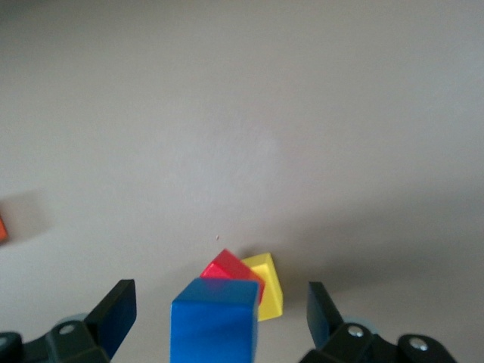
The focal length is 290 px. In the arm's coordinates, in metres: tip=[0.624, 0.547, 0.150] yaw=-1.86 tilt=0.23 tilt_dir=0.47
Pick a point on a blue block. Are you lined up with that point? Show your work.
Blue block: at (215, 321)
Going straight down, the gripper lands at: (224, 289)
Error right in the picture ≈ -0.002 m
Error up in the picture ≈ -0.013 m
Picture right, in the arm's axes = (cos(yaw), sin(yaw)) = (cos(-1.86), sin(-1.86)) = (-0.285, -0.958)
Picture up, in the arm's axes = (-sin(yaw), cos(yaw)) = (0.958, -0.285)
Move = error right × picture right + error up × picture up = -0.002 × (-0.285, -0.958) + (-0.013) × (0.958, -0.285) = (-0.012, 0.006) m
New position = tip + move = (0.624, 0.547) + (-0.012, 0.006) = (0.612, 0.553) m
Distance to move = √((-0.012)² + 0.006²) = 0.013 m
Lined up (within 0.02 m)? 0.013 < 0.02, so yes
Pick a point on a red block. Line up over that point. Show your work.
Red block: at (228, 269)
Going straight down, the gripper lands at: (224, 289)
Error right in the picture ≈ -0.012 m
Error up in the picture ≈ -0.006 m (measured parallel to the ground, though from here the point appears above the landing spot)
Picture right, in the arm's axes = (cos(yaw), sin(yaw)) = (cos(-1.86), sin(-1.86)) = (-0.285, -0.958)
Picture up, in the arm's axes = (-sin(yaw), cos(yaw)) = (0.958, -0.285)
Move = error right × picture right + error up × picture up = -0.012 × (-0.285, -0.958) + (-0.006) × (0.958, -0.285) = (-0.002, 0.013) m
New position = tip + move = (0.624, 0.547) + (-0.002, 0.013) = (0.622, 0.560) m
Distance to move = √((-0.002)² + 0.013²) = 0.013 m
Lined up before moving (within 0.02 m)? 0.013 < 0.02, so yes
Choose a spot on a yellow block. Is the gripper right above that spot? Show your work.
Yellow block: at (268, 286)
Going straight down, the gripper lands at: (224, 289)
Error right in the picture ≈ 0.016 m
Error up in the picture ≈ -0.030 m
Picture right, in the arm's axes = (cos(yaw), sin(yaw)) = (cos(-1.86), sin(-1.86)) = (-0.285, -0.958)
Picture up, in the arm's axes = (-sin(yaw), cos(yaw)) = (0.958, -0.285)
Move = error right × picture right + error up × picture up = 0.016 × (-0.285, -0.958) + (-0.030) × (0.958, -0.285) = (-0.033, -0.007) m
New position = tip + move = (0.624, 0.547) + (-0.033, -0.007) = (0.591, 0.540) m
Distance to move = √((-0.033)² + (-0.007)²) = 0.034 m
Lined up (within 0.02 m)? 0.034 ≥ 0.02, so no
